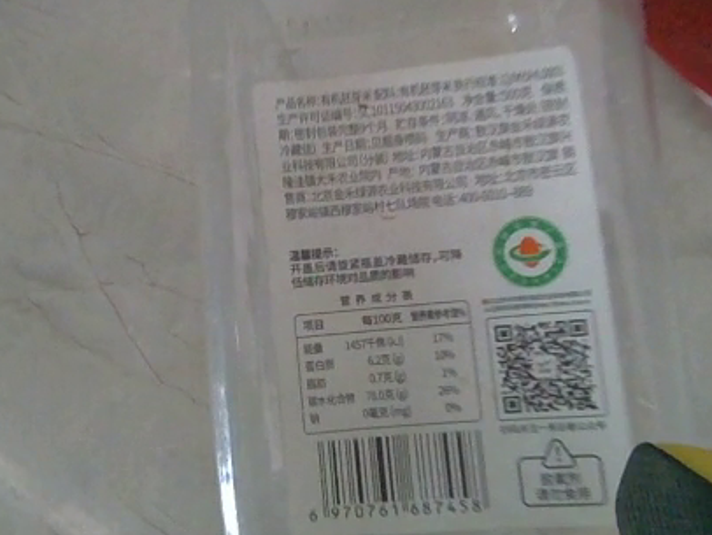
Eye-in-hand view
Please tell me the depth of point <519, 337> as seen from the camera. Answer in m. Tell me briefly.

Looking through the camera, point <519, 337> is about 0.13m away.

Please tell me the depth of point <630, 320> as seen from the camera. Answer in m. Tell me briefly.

Looking through the camera, point <630, 320> is about 0.13m away.

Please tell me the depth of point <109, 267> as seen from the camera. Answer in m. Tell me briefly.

Looking through the camera, point <109, 267> is about 0.18m away.

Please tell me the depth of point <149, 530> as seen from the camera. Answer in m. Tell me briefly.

Looking through the camera, point <149, 530> is about 0.17m away.

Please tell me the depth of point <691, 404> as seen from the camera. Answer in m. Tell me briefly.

Looking through the camera, point <691, 404> is about 0.18m away.

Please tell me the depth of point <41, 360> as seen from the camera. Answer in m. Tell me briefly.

Looking through the camera, point <41, 360> is about 0.17m away.

